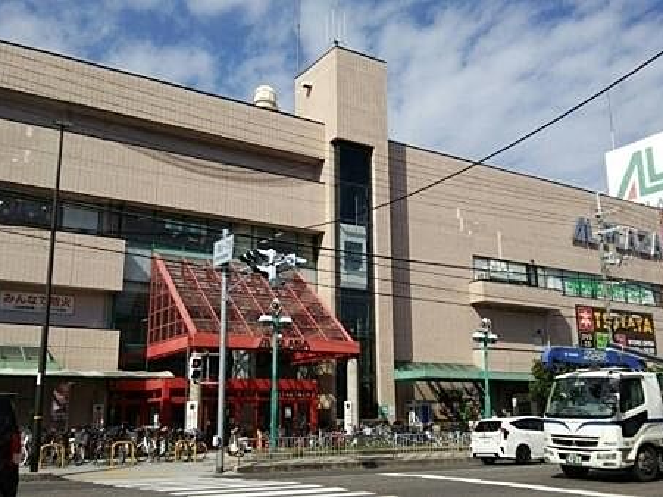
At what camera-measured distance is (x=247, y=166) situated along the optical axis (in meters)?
38.6

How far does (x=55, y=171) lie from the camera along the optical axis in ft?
106

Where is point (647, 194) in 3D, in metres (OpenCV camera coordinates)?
(27.24, -4.63, 64.04)

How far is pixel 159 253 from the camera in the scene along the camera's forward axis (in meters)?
35.0

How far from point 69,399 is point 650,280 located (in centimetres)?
4274

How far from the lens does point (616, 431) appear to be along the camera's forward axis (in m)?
15.8

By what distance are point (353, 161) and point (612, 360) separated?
56.1 feet

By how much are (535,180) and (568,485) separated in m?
37.3

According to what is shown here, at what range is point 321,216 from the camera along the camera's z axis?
39.9 metres

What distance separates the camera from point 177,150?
36.7 metres

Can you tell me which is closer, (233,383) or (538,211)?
(233,383)

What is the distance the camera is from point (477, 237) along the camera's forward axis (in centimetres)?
4544

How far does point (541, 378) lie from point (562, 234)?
1503cm

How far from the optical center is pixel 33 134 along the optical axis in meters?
32.3

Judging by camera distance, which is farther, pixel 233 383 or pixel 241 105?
pixel 241 105

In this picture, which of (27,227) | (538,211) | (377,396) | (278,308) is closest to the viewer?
(278,308)

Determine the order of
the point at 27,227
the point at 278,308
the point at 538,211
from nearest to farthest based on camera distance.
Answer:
the point at 278,308, the point at 27,227, the point at 538,211

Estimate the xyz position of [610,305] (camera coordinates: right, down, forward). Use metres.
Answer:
(18.79, 3.81, 50.07)

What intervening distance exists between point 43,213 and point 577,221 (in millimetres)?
34947

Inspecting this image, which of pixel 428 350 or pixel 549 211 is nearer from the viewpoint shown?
pixel 428 350

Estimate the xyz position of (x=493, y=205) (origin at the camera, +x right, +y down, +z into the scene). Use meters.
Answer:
(10.10, -2.71, 46.71)

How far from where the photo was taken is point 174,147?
36688 millimetres

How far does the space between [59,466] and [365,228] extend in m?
20.3
